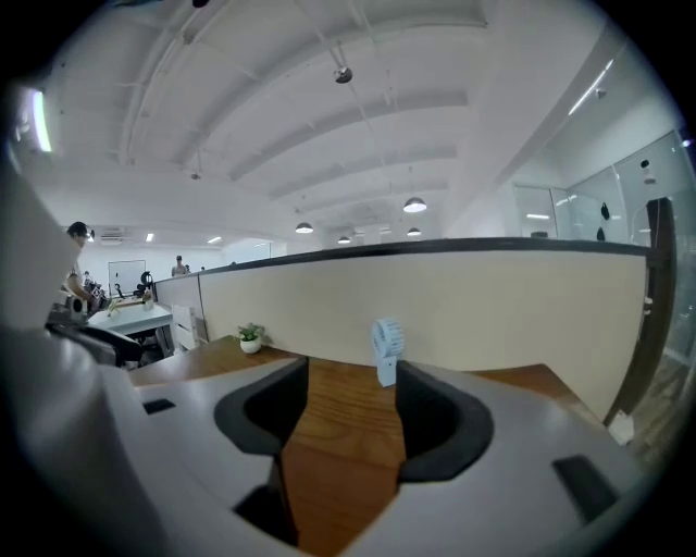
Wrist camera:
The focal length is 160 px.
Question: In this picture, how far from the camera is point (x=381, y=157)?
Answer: about 317 cm

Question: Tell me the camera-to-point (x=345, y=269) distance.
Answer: about 36 cm

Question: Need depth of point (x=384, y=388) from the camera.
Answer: about 28 cm

